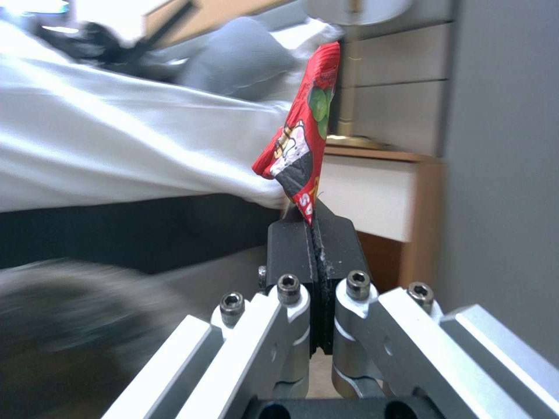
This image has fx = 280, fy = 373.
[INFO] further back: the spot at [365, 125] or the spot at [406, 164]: The spot at [365, 125].
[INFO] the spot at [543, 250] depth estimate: 734 millimetres.
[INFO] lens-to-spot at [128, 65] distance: 759 millimetres.
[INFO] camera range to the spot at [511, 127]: 769 millimetres.
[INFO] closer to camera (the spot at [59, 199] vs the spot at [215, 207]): The spot at [59, 199].
